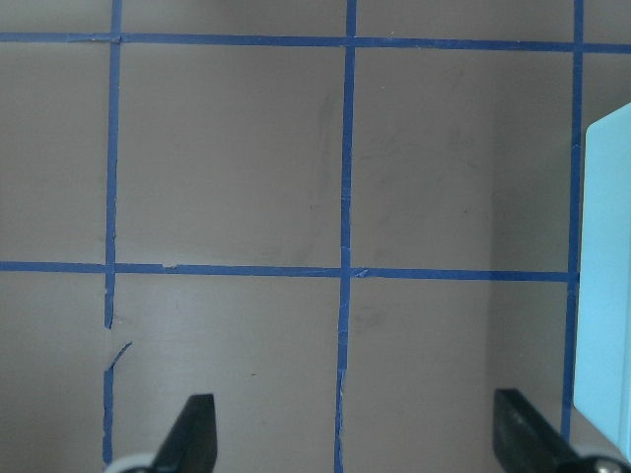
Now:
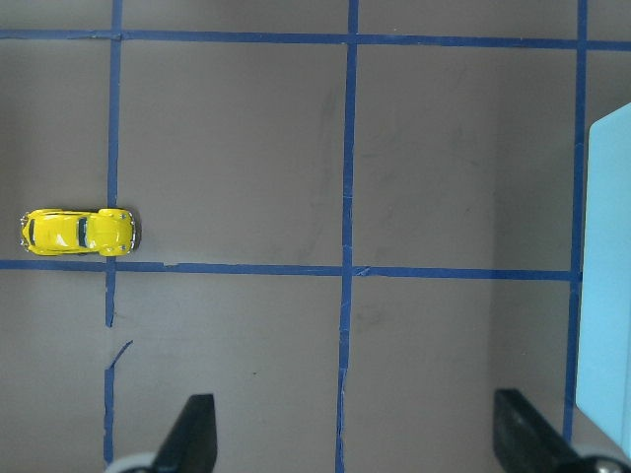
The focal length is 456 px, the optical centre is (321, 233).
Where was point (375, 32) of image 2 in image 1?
[373, 35]
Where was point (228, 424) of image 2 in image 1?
[227, 425]
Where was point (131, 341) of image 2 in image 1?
[130, 342]
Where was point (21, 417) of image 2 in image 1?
[20, 419]
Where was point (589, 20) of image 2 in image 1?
[585, 23]
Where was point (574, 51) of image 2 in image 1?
[570, 54]
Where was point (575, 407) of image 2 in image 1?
[573, 408]
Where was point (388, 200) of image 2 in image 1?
[387, 202]
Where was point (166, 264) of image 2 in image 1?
[165, 266]
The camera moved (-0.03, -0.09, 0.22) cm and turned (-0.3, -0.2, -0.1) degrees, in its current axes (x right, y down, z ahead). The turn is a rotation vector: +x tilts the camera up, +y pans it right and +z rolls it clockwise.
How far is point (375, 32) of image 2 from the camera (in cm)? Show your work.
Match in image 1: (373, 35)
Lens distortion: small
With the camera's turn undone = (373, 35) rotated by (0.3, 0.2, 0.1) degrees = (375, 32)
Shift in x = 375 - 375 = 0 px, too small to triangulate
Depth ≈ 47.0 cm
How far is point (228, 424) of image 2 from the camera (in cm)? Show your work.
Match in image 1: (227, 425)
Lens distortion: small
With the camera's turn undone = (227, 425) rotated by (0.3, 0.2, 0.1) degrees = (229, 422)
Shift in y = 422 - 424 = -2 px, too small to triangulate
Depth ≈ 48.4 cm
